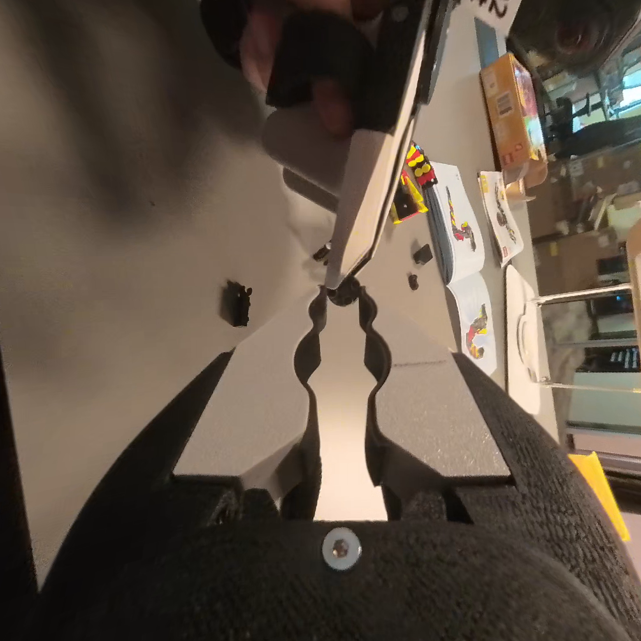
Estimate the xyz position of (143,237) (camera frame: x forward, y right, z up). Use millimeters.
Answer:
(155, -77, 38)

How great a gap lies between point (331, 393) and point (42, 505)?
14.5 centimetres

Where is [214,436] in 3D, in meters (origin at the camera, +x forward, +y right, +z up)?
(0.074, -0.022, -0.025)

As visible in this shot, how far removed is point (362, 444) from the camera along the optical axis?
239mm

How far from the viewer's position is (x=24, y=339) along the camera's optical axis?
0.126 metres

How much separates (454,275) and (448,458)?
1.049 ft

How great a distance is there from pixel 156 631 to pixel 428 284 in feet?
1.056

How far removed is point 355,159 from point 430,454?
107 millimetres

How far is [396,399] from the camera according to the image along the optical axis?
3.12 inches

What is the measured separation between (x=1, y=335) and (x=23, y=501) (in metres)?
0.057

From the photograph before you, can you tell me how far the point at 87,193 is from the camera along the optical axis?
0.142 metres

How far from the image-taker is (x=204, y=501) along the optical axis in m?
0.062

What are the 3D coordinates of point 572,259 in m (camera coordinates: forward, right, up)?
(2.348, 1.914, 0.464)

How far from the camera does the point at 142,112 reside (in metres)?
0.160

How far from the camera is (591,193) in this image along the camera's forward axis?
2.268 m

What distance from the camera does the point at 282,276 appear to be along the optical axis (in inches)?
8.05

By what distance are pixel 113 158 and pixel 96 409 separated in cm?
10.5

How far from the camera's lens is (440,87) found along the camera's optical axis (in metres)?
0.391
